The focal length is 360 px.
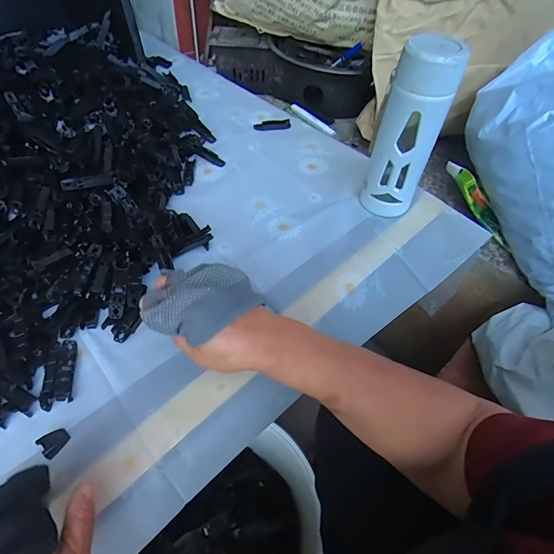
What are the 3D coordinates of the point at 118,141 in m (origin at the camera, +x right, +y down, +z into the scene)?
(-0.230, -0.196, 0.525)

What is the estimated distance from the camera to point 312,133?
64.1 cm

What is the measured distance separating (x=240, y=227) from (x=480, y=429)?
35.2 centimetres

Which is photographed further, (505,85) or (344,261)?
(505,85)

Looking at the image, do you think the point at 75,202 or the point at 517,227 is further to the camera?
the point at 517,227

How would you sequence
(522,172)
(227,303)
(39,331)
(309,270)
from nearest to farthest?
1. (227,303)
2. (39,331)
3. (309,270)
4. (522,172)

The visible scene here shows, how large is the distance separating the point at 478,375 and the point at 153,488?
0.437m

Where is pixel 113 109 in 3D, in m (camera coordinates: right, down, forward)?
(-0.260, -0.266, 0.575)

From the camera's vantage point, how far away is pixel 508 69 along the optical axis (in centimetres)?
62.6

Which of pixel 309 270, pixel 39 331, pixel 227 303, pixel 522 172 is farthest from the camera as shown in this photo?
pixel 522 172

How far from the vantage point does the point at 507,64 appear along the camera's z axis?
636mm

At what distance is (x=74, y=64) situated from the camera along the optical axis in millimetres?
611

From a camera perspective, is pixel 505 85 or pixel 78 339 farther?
pixel 505 85

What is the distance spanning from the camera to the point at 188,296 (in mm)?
322

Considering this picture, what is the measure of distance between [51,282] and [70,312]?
0.040 metres

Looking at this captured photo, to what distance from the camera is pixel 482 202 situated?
0.644 metres

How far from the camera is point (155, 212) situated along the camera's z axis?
462 mm

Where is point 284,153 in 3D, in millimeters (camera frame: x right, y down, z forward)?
(13, -207, 603)

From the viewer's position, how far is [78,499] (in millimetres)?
259

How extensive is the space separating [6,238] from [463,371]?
62.3 cm

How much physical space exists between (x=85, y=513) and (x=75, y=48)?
2.389ft

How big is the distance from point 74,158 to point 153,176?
0.337ft

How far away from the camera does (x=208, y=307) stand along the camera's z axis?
1.049 ft
